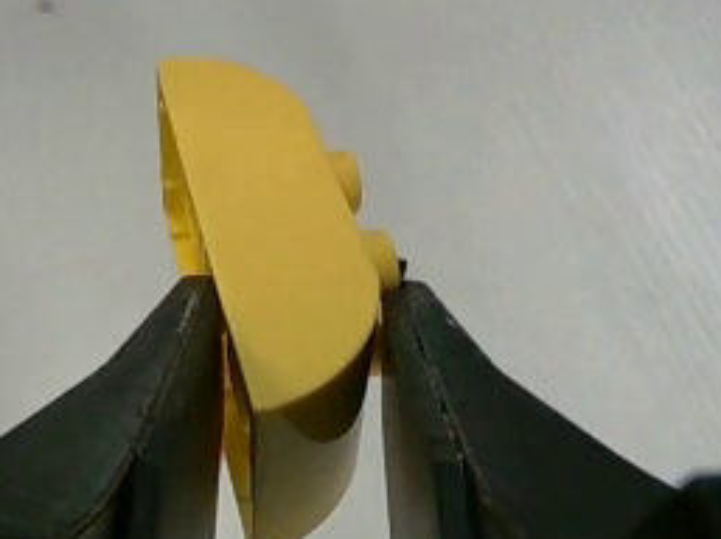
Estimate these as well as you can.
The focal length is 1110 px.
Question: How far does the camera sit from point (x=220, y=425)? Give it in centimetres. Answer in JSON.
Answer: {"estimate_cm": 13.9}

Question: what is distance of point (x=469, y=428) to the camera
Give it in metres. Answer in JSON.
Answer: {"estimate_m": 0.094}

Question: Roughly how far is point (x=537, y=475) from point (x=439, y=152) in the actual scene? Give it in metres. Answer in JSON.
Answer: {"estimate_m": 0.350}

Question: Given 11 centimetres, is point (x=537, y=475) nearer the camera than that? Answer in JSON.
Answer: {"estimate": true}

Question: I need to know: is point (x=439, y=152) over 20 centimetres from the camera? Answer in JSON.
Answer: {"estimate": true}

